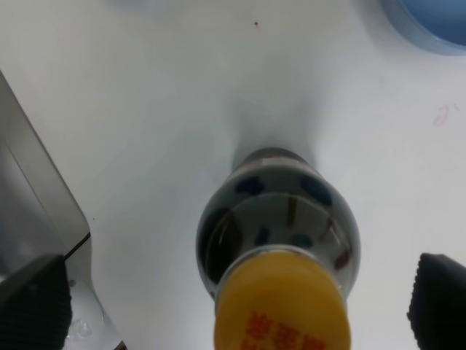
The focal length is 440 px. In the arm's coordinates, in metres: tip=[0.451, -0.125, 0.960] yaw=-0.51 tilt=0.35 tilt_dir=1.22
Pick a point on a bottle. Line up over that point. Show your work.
Bottle: pixel (280, 219)
Where the gripper would land: (243, 286)
Gap right in the image ≈ 0.012 m
Gap up in the image ≈ 0.015 m
Image right, in the arm's axes = (cos(yaw), sin(yaw)) = (cos(-0.51), sin(-0.51)) = (0.873, -0.488)
Image up, in the arm's axes = (-sin(yaw), cos(yaw)) = (0.488, 0.873)
Move = gap right × image right + gap up × image up = 0.012 × (0.873, -0.488) + 0.015 × (0.488, 0.873) = (0.018, 0.007) m
Goal = tip + move = (0.451, -0.125) + (0.018, 0.007) = (0.469, -0.118) m
Length of the move = √(0.018² + 0.007²) = 0.019 m
Lined up already (within 0.02 m)? 0.019 < 0.02, so yes
